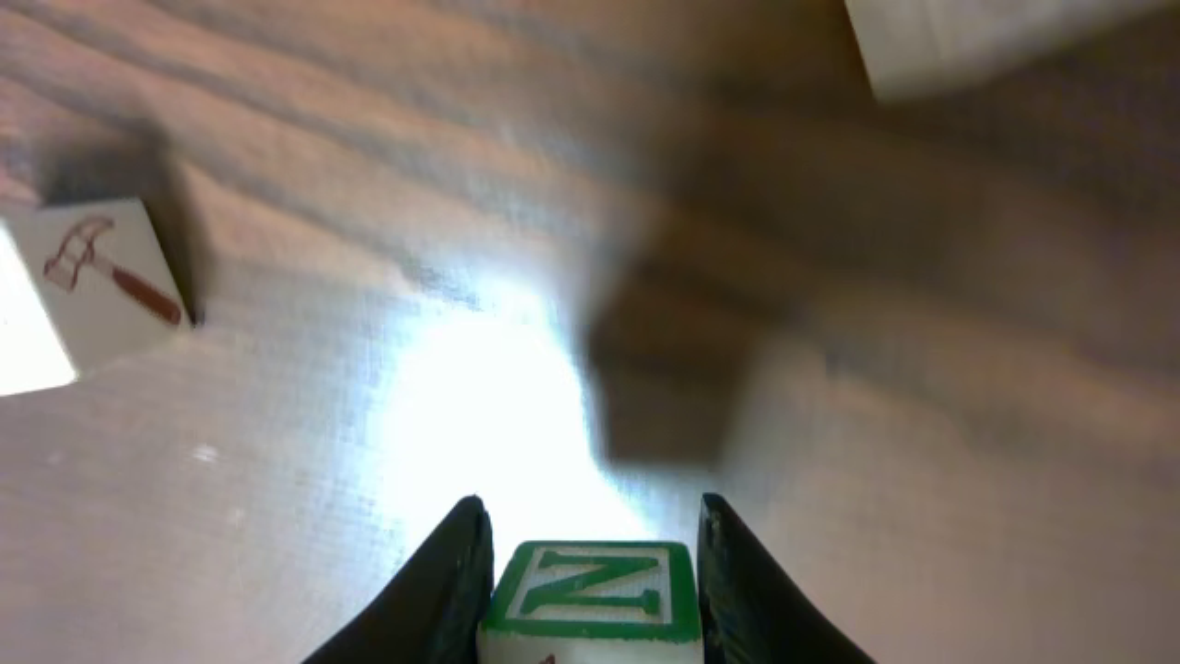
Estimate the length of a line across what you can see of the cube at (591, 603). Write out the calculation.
Actual span: about 2.7 cm
Edges: (493, 603), (696, 603)
Span in pixels = 696 - 493 = 203 px
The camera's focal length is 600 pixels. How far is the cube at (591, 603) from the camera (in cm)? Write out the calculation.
Depth = focal length * actual span / span in pixels = 600 * 2.7 / 203 = 8.0 cm
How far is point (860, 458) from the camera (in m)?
0.12
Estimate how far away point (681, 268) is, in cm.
11.4
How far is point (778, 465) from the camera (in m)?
0.12
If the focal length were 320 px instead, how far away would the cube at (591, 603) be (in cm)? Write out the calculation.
Depth = focal length * actual span / span in pixels = 320 * 2.7 / 203 = 4.3 cm
